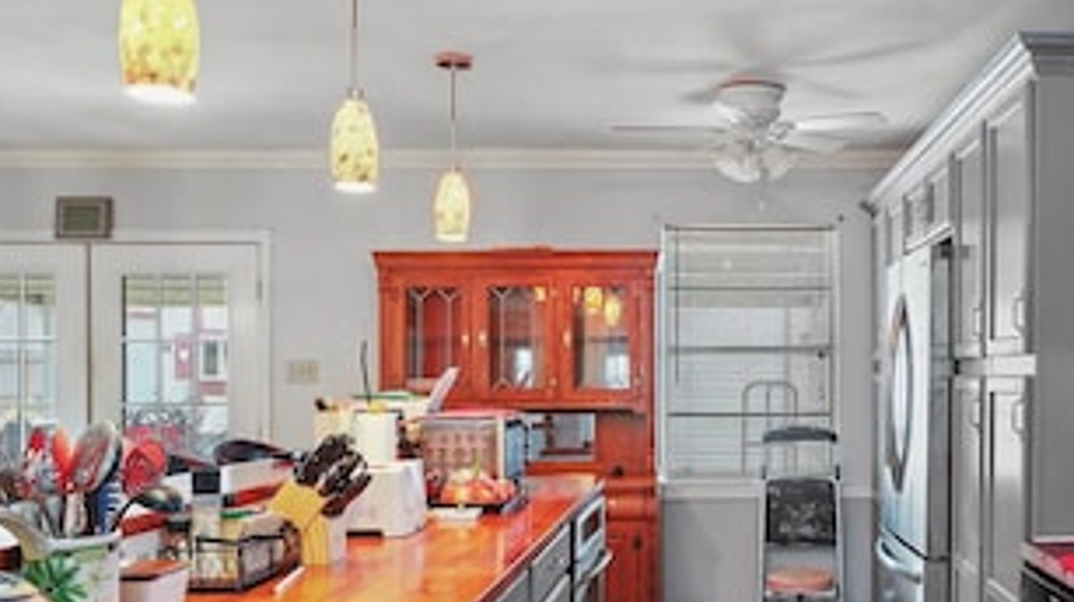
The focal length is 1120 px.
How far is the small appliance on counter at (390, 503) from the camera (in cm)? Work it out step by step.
Endpoints: (342, 519), (427, 518)
Actual size ≈ 23.7 cm
Size in the image = √((427 − 342)² + (519 − 518)²) = 85 px
Depth = focal length × actual size / size in the image = 1120 × 23.7 / 85 = 312.3 cm
